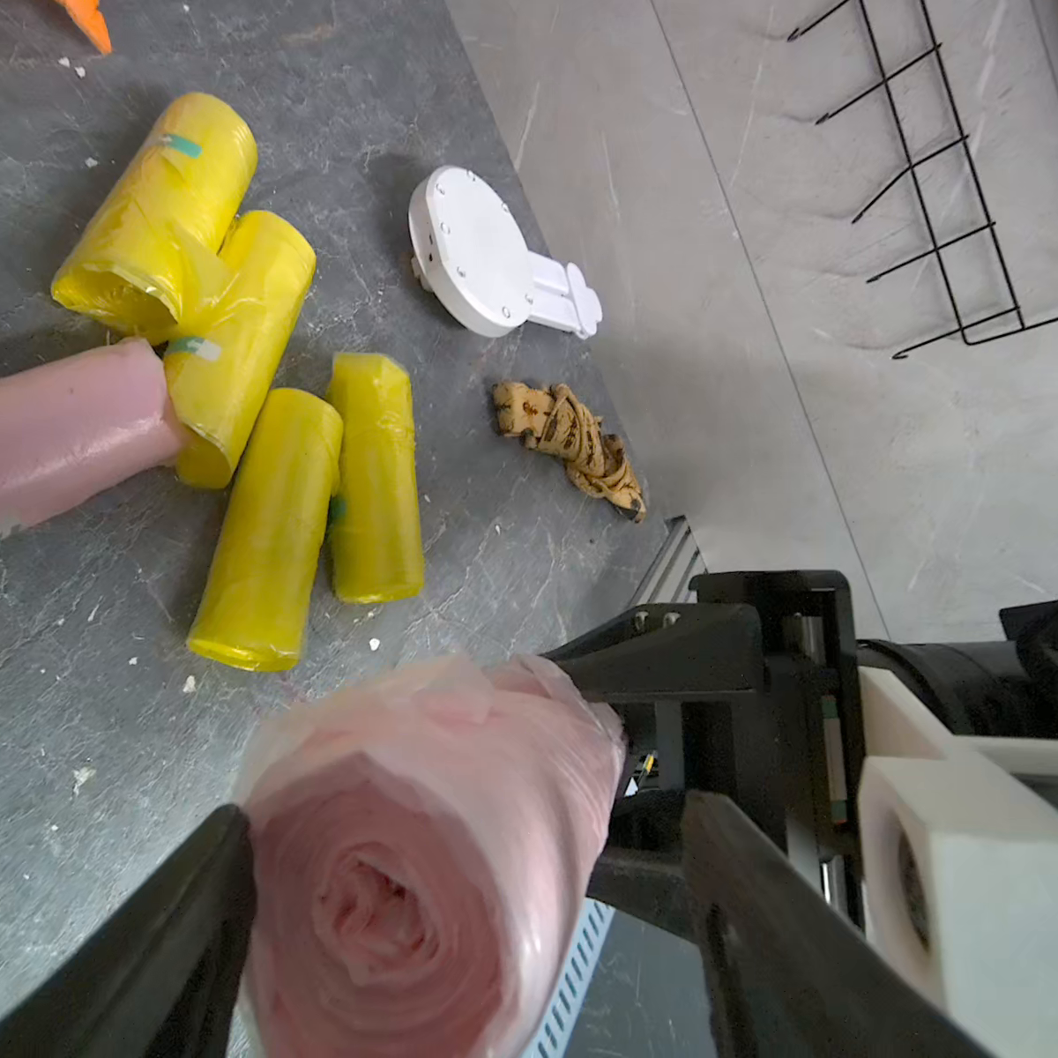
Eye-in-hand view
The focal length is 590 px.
- Which side edge of the image, right or left, would the yellow roll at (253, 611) reach if pushed sideways along the longest route out?
A: right B: left
- A
- Would the yellow roll be in the half of this photo touching the neighbouring image if the neighbour went on the right?
A: yes B: no
- B
